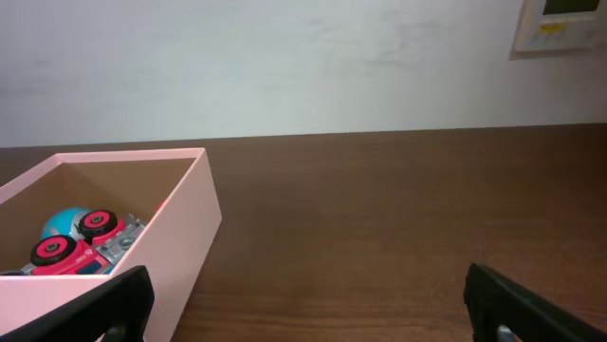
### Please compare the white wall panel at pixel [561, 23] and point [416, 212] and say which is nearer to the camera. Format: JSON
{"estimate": "point [416, 212]"}

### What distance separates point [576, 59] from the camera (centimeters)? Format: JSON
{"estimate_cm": 54.0}

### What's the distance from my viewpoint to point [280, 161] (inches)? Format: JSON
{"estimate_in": 21.1}

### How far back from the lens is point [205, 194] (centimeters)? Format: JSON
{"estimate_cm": 35.0}

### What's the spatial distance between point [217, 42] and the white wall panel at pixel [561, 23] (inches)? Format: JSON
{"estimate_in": 22.8}

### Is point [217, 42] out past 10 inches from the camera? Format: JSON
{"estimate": true}

